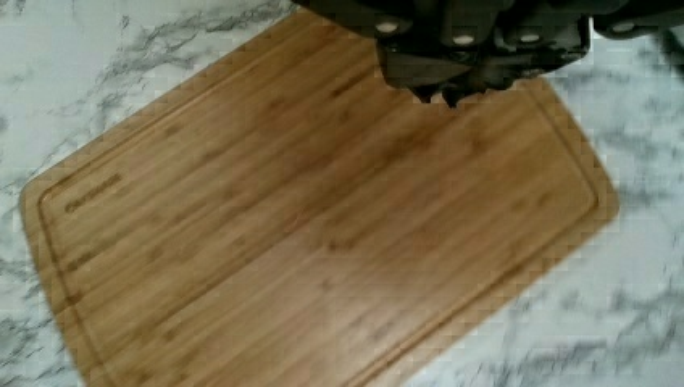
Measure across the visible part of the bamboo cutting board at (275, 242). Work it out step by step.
True size ≈ 41.8 cm
Edges: (79, 366), (532, 81)
Apparent size = √((532 − 79)² + (366 − 81)²) = 535 px
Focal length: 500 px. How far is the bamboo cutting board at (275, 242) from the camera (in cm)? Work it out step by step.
Depth = focal length × true size ÷ apparent size = 500 × 41.8 ÷ 535 = 39.1 cm
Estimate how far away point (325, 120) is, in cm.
41.1
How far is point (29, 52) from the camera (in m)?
0.454
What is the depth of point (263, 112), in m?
0.415
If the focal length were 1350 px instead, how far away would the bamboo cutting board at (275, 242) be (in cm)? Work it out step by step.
Depth = focal length × true size ÷ apparent size = 1350 × 41.8 ÷ 535 = 105.5 cm
